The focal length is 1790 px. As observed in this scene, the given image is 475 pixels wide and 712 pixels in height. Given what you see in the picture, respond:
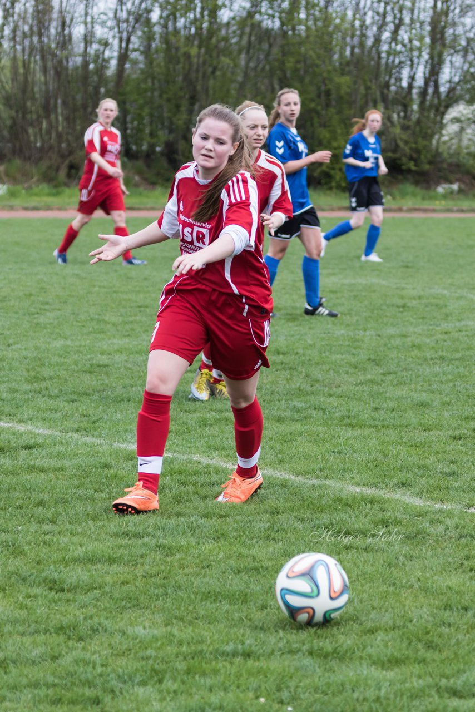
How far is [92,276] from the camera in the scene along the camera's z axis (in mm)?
22047

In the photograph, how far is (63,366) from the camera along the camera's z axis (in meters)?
13.1

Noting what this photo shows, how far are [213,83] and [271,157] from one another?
40.1 meters

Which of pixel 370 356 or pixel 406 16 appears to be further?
pixel 406 16

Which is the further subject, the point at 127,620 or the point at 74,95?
the point at 74,95

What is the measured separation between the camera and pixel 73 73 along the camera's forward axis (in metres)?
49.4

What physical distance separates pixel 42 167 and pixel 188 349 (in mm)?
42666

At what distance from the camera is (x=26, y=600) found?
584 cm

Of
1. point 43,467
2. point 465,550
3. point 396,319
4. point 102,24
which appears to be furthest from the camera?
point 102,24

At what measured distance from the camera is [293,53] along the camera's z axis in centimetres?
5309

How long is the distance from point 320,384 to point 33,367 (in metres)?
2.16

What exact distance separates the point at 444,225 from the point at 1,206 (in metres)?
10.4

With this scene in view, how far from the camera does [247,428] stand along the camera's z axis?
8047mm

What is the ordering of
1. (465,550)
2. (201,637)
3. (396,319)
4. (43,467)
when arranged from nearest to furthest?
(201,637) → (465,550) → (43,467) → (396,319)

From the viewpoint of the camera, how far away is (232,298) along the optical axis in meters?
7.48

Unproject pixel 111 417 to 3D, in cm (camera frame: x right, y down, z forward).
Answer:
(-75, 37, 1063)

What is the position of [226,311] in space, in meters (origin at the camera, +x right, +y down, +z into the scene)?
(-0.05, -0.19, 7.50)

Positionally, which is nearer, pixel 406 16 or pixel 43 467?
pixel 43 467

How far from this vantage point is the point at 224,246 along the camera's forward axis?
6.90 meters

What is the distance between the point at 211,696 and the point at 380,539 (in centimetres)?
234

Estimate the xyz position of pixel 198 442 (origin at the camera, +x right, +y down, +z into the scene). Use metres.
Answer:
(-0.21, 0.47, 9.70)

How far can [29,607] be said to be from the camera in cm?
575

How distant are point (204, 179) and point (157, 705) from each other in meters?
3.46
